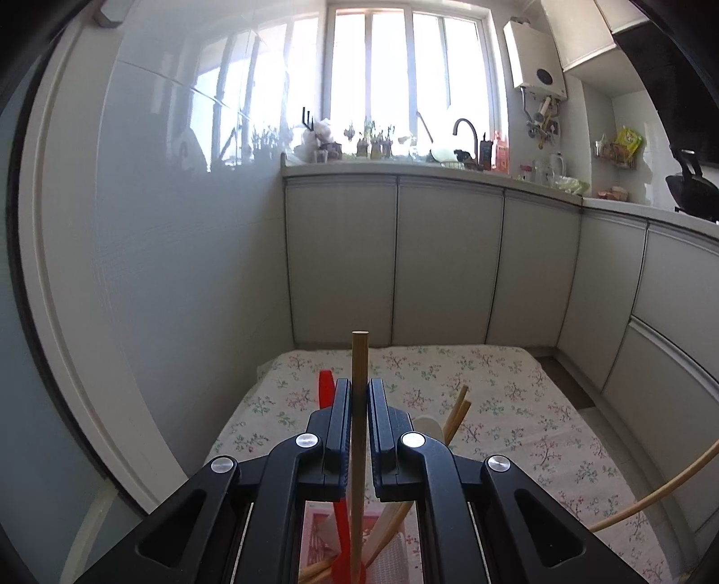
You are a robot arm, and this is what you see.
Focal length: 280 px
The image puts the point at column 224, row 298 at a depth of 22.5 inches.
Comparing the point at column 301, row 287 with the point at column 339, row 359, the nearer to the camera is the point at column 339, row 359.
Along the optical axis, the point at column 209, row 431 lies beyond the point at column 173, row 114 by 7.8 inches.
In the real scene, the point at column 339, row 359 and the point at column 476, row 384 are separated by 11.1 inches, point to point.
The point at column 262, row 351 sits 31.8 inches from the camera.
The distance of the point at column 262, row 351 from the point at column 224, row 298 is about 11.0 inches.
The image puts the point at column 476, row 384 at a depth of 19.3 inches.
